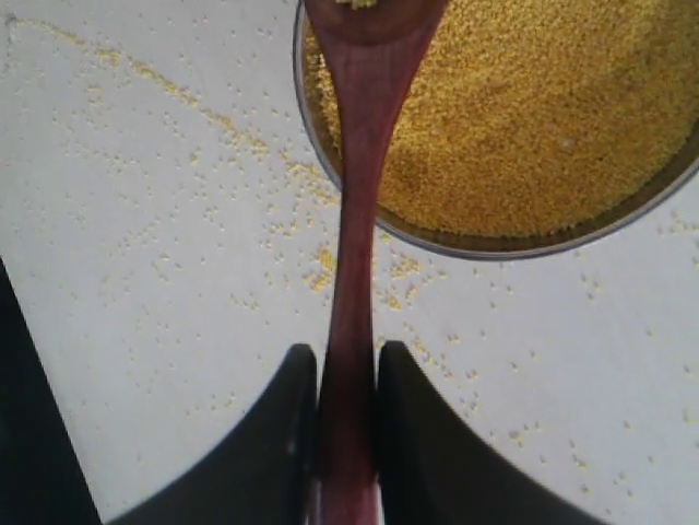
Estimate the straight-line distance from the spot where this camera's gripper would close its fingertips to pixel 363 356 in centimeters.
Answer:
2.0

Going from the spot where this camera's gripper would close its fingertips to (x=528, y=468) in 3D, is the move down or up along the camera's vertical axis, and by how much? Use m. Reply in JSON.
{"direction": "down", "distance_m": 0.064}

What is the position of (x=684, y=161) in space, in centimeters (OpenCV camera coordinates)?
(9.5, -2.2, 15.4)

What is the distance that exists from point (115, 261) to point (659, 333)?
27.7 centimetres

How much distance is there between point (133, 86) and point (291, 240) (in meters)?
0.130

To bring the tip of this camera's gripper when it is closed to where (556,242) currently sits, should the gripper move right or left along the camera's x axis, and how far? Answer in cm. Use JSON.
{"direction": "right", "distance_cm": 6.4}

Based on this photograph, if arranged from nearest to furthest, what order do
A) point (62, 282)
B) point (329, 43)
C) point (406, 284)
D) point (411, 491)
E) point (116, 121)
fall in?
1. point (411, 491)
2. point (329, 43)
3. point (406, 284)
4. point (116, 121)
5. point (62, 282)

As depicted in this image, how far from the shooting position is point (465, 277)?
0.235 metres

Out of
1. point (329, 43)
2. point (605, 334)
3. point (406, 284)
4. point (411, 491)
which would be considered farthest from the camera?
point (406, 284)

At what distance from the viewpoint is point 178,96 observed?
0.293m

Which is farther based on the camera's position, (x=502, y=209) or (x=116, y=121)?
(x=116, y=121)

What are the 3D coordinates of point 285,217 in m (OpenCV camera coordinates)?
(-0.031, -0.011, 0.270)

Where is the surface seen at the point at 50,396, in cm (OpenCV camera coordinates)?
(-18.5, 9.8, 34.0)

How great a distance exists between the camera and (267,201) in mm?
274

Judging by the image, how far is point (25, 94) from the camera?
339mm

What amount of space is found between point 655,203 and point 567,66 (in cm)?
5.6

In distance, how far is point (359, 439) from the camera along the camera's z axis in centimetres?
10.1

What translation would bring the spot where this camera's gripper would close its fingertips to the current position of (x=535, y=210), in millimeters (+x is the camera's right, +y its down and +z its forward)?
(64, -42, 61)

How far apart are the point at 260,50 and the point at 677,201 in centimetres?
19.8

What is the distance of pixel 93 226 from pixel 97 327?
6.0 cm

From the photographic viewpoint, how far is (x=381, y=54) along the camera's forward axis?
4.35 inches

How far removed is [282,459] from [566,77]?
0.155 m

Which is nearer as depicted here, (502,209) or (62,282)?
(502,209)

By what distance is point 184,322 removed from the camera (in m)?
0.298

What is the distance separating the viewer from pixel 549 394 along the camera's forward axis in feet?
0.733

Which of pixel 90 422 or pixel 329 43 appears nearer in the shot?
pixel 329 43

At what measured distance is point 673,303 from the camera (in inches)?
8.07
